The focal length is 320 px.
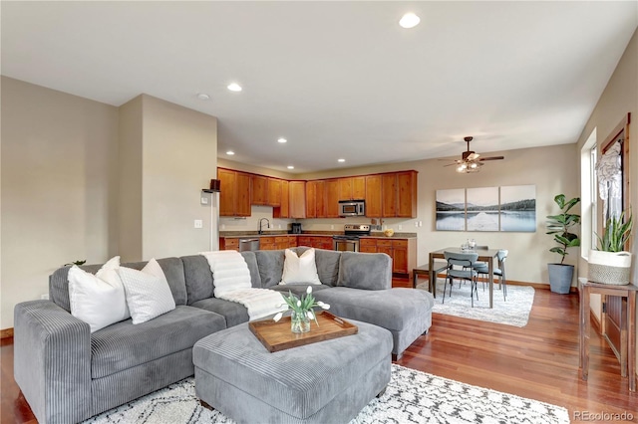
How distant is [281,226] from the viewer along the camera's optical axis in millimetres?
8711

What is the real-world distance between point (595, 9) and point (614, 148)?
4.75 feet

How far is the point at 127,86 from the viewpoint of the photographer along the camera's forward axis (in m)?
3.41

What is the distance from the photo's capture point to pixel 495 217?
6.29 meters

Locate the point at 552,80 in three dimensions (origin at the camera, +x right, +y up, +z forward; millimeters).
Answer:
(2346, 1326, 3178)

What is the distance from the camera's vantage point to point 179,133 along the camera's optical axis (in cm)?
400

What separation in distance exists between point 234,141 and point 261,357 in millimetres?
4567

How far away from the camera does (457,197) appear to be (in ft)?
22.0

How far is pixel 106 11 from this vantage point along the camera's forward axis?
2189mm

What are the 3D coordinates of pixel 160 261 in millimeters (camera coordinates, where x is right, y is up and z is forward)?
(-1476, -461, 2957)

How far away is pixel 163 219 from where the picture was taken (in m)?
3.81

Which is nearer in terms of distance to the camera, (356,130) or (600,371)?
(600,371)

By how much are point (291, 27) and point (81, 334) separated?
96.6 inches

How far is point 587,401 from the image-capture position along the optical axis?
213 cm

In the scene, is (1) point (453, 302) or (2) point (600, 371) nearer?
(2) point (600, 371)

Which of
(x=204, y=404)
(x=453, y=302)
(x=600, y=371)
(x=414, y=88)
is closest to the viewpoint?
(x=204, y=404)

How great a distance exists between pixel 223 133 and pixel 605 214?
5.23 m

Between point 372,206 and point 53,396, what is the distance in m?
6.59

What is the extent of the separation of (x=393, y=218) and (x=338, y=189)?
5.20 ft

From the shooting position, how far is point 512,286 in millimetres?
6031

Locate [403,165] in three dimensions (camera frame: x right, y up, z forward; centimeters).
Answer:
(199, 109, 747)

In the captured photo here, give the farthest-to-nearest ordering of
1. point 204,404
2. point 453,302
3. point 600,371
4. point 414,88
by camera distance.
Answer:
point 453,302 > point 414,88 > point 600,371 > point 204,404

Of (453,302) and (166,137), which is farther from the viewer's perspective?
(453,302)
